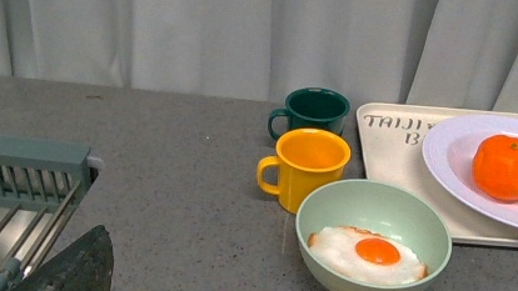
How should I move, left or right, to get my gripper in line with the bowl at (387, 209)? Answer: Right.
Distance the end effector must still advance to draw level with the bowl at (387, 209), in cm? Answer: 30.9 centimetres.
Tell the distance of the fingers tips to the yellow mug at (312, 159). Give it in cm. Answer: 43.1 centimetres.
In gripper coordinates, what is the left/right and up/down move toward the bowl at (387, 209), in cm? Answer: 10.2 centimetres to the right; 21.9 centimetres down.
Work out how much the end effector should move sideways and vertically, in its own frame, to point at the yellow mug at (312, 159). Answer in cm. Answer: 3.4 centimetres to the right; 20.4 centimetres down.
